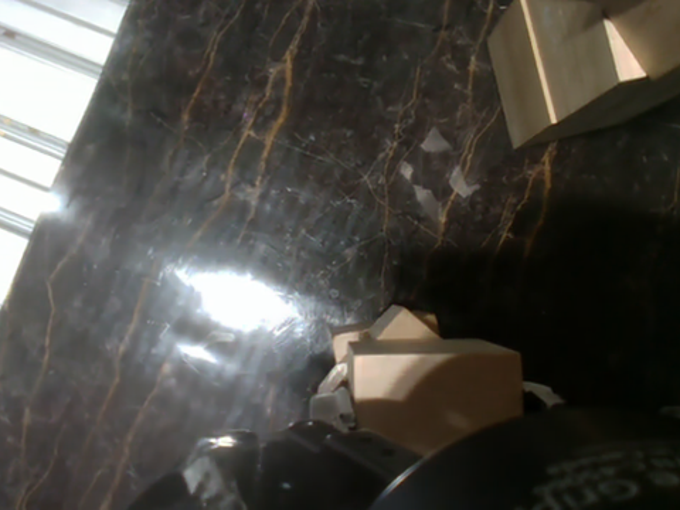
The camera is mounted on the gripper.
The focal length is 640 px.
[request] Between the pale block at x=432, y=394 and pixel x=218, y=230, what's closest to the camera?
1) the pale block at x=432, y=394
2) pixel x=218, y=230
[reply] 1
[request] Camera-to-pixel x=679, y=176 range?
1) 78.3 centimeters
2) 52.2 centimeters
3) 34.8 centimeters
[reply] 3
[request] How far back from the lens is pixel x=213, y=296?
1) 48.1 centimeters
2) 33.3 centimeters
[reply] 2
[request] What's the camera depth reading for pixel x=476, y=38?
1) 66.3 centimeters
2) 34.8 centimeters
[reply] 2
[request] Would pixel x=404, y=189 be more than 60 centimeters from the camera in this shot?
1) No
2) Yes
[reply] 1
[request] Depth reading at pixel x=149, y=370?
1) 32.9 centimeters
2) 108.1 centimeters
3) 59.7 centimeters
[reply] 1
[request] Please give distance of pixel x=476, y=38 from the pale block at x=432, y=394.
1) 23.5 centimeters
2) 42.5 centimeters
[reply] 1
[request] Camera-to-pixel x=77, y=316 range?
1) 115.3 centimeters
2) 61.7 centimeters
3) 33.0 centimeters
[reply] 3
